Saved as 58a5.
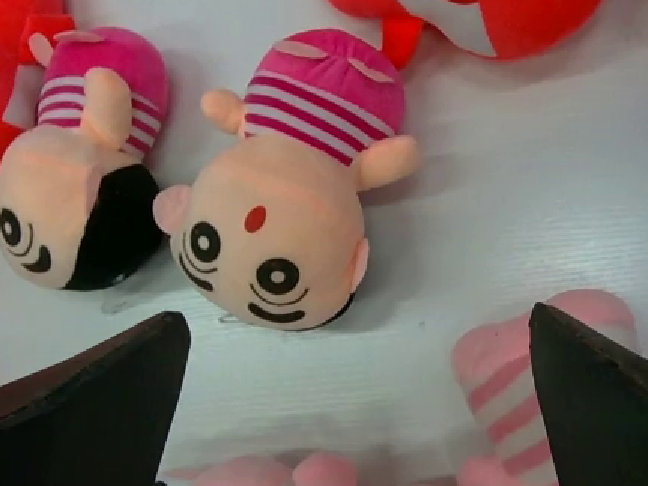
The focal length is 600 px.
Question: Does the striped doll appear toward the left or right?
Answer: left

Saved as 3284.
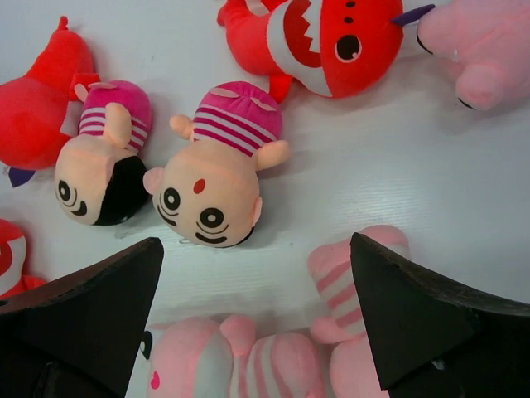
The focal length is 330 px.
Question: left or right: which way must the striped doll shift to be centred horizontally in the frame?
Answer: right

